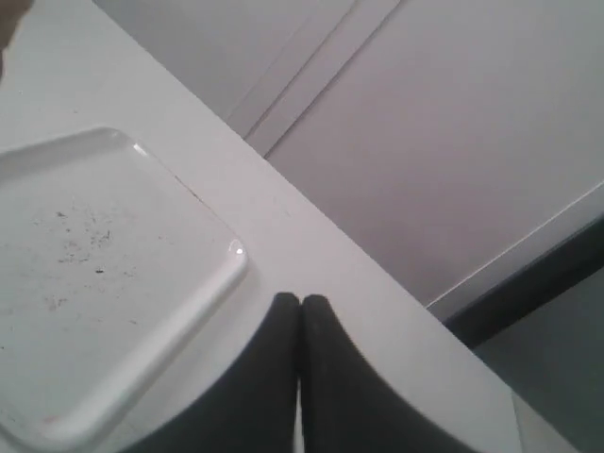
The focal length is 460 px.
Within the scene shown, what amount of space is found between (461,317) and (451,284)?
86 millimetres

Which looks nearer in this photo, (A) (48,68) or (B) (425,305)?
(A) (48,68)

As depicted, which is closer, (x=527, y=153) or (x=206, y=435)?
(x=206, y=435)

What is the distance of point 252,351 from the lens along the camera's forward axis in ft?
0.29

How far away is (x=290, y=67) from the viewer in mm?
1061

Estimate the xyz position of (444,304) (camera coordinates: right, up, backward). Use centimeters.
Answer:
(36.0, -24.3, -117.9)

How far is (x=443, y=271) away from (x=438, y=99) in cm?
41.7

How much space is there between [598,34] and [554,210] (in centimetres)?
36.3

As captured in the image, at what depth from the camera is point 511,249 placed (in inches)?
42.54

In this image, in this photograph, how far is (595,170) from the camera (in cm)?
97.7

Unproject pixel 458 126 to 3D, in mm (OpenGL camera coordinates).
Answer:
(340, 176, -1014)

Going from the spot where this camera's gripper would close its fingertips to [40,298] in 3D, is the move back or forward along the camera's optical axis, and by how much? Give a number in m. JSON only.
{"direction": "forward", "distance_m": 0.189}

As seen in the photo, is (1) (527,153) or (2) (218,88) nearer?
(1) (527,153)

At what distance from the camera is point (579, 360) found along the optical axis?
3.336 feet

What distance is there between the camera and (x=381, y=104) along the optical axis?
1.04 m

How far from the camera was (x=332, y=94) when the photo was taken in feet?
3.48

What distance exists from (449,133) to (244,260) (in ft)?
2.32

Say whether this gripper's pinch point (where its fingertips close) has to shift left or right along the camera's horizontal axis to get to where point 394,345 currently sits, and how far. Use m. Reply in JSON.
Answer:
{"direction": "right", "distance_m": 0.114}

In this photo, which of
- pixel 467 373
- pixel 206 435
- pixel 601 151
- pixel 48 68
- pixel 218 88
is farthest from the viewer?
pixel 218 88

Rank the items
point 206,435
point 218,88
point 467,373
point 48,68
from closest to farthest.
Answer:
1. point 206,435
2. point 48,68
3. point 467,373
4. point 218,88

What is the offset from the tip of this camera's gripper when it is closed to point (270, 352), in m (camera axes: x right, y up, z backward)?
(-0.005, 0.005, 0.033)

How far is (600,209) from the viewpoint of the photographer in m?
1.00

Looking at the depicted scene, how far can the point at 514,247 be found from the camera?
1076 millimetres

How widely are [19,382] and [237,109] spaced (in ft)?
3.04

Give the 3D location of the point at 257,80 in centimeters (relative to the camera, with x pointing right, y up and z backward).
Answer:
(-10.3, 29.8, -109.2)

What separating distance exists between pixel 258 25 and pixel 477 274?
0.77 meters

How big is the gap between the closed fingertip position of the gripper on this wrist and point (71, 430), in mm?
220
